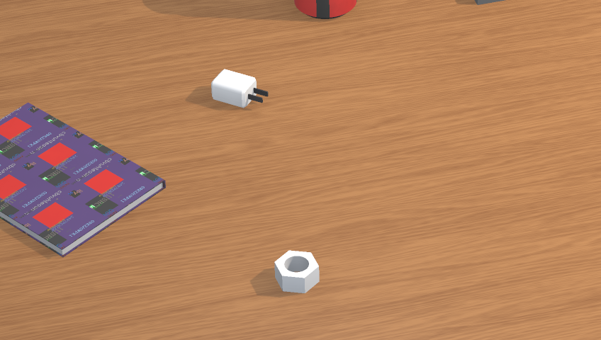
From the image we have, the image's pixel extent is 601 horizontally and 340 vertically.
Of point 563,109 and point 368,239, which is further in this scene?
point 563,109

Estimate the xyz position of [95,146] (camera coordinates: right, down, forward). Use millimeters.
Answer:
(-220, -25, 2052)

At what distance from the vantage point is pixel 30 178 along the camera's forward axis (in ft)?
6.60

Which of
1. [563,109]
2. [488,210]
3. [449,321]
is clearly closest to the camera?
[449,321]

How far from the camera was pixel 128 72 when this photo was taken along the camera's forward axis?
85.71 inches

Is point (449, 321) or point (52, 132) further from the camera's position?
point (52, 132)

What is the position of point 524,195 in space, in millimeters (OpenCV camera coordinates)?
(232, 26, 1987)

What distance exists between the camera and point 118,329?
184.2 centimetres

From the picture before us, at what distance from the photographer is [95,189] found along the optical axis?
1.99m

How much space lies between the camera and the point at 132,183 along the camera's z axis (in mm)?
2000

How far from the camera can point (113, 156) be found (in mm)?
2038

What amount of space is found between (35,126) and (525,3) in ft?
1.98

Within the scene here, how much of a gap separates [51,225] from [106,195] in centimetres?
7.0

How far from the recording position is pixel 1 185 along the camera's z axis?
78.88 inches

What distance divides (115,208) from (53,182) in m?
0.08

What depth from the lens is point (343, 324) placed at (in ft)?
6.03

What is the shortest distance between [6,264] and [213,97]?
335 millimetres
